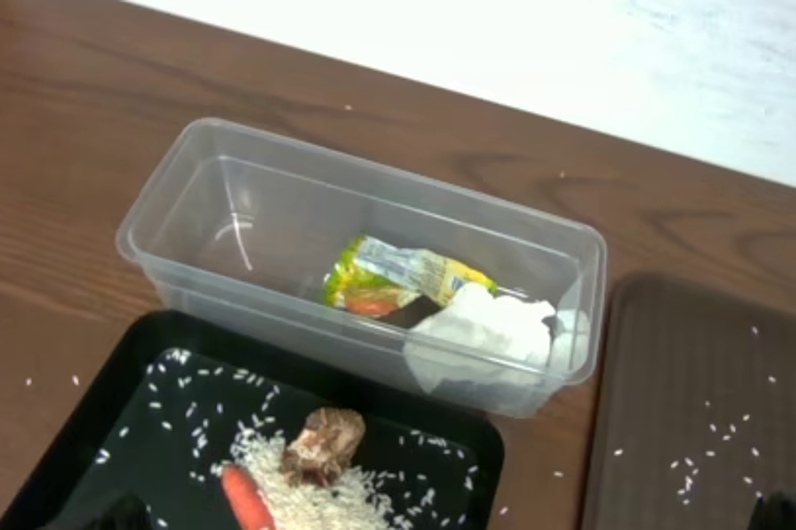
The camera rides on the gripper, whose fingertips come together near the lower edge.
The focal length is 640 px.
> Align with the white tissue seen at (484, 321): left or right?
Right.
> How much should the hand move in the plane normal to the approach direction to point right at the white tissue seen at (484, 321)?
Right 2.1 cm, down 15.6 cm.
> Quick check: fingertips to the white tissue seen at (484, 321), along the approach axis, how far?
Around 35.8 cm.
